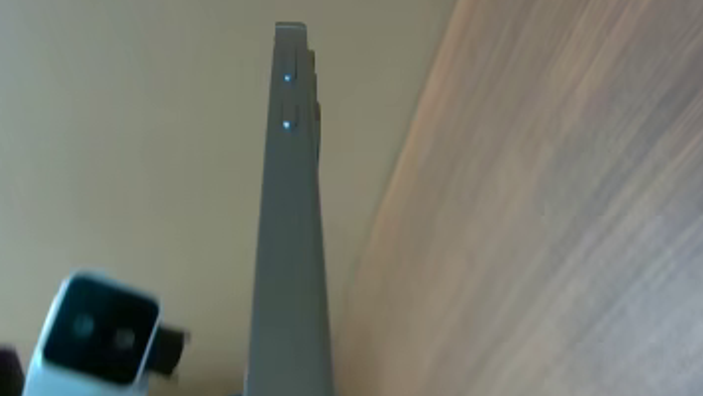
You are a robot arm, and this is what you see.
Operator: Please report the distance between the lens and the point at column 276, row 292.
Robot: 8 centimeters
Operator: need distance the point at column 472, row 343 to the point at column 276, row 292
Robot: 45 centimeters
Operator: how far is it the point at column 365, row 32 to the point at column 52, row 329
Robot: 36 centimeters
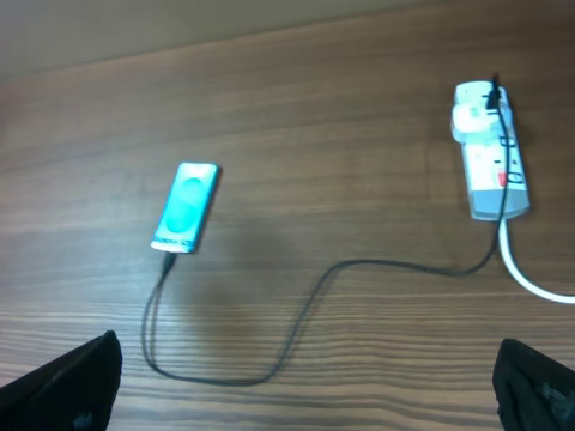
Operator: Please report the distance between the lens and the point at column 262, row 331.
Robot: 49 centimeters
Operator: need distance the point at column 514, row 77 to the point at column 68, row 411
Robot: 65 centimeters
Operator: how far is it the point at column 383, row 135 to the point at column 278, row 343
Robot: 33 centimeters
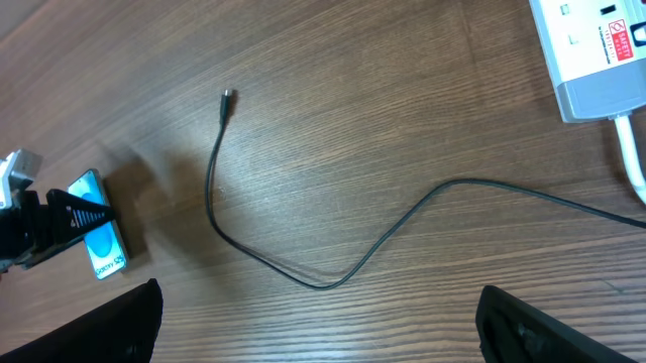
Operator: Please report the distance between the lens and the point at column 575, row 238.
Robot: 26 centimeters
Operator: need distance the point at column 473, row 327 to the point at column 344, row 339
Robot: 13 centimeters
Operator: how far is it the point at column 485, row 51 to the point at column 502, row 107
Robot: 5 centimeters
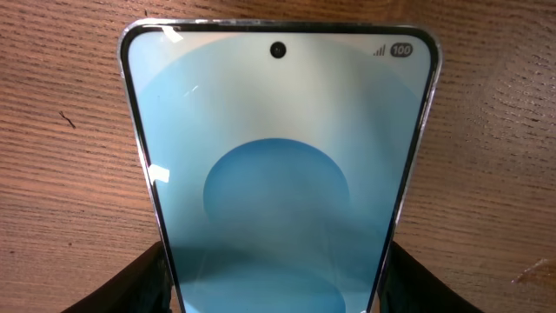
Operator: Please report the distance between the lens and the point at column 321, row 204.
Robot: 8 centimeters
Operator: need distance the point at column 255, row 241 to the point at column 222, row 192
Robot: 2 centimeters
Operator: how far is it the point at column 483, row 66 to the point at column 168, row 157
Robot: 10 centimeters
